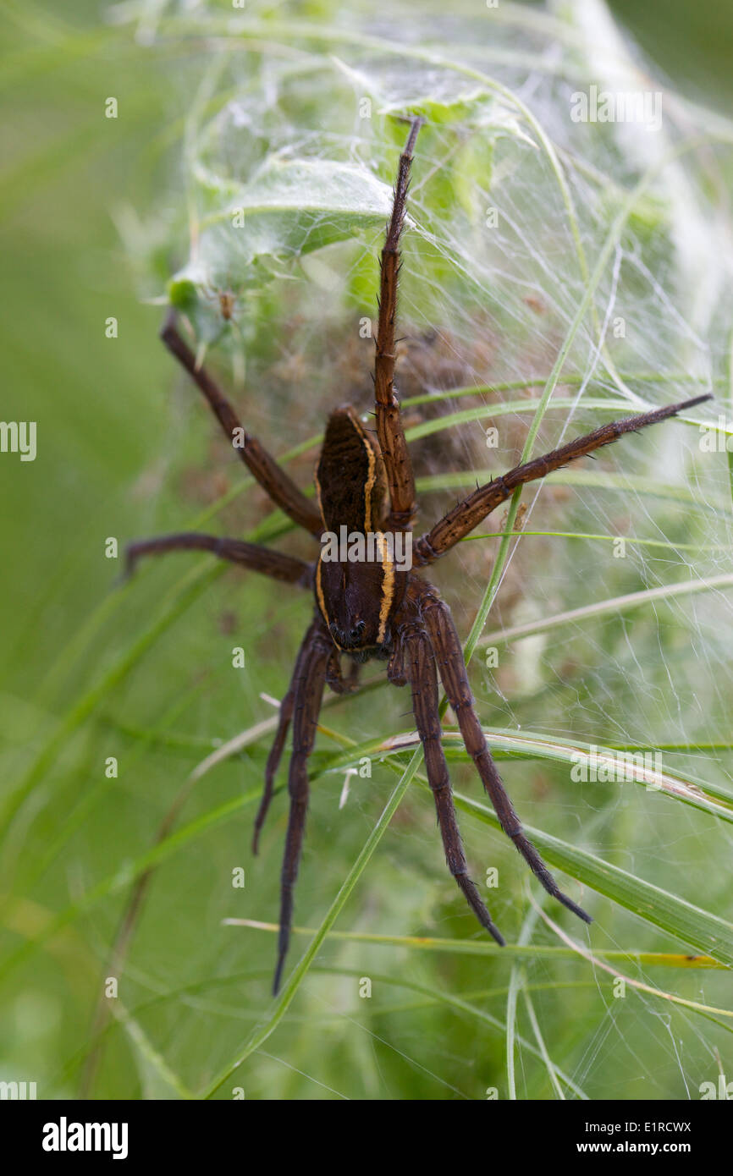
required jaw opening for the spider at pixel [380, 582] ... 4.5 cm
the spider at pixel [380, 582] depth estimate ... 7.6 cm
